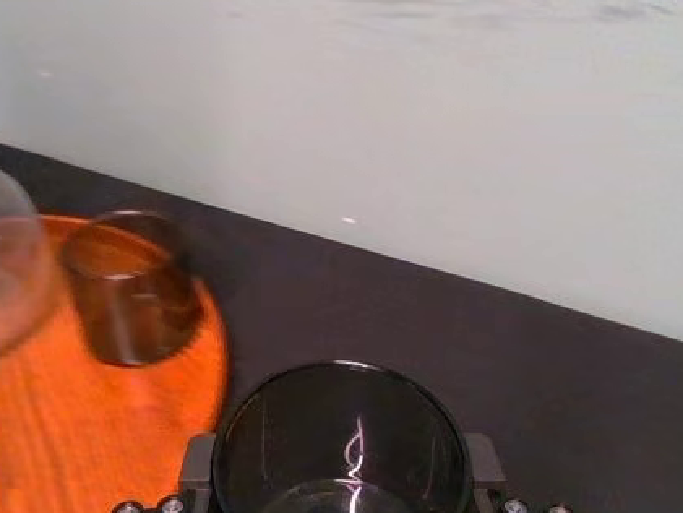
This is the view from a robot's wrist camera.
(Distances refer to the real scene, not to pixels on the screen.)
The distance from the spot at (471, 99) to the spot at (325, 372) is 23 centimeters.
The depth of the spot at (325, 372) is 19 centimeters.
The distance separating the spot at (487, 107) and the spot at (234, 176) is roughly 20 centimeters.
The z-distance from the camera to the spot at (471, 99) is 37 centimeters.
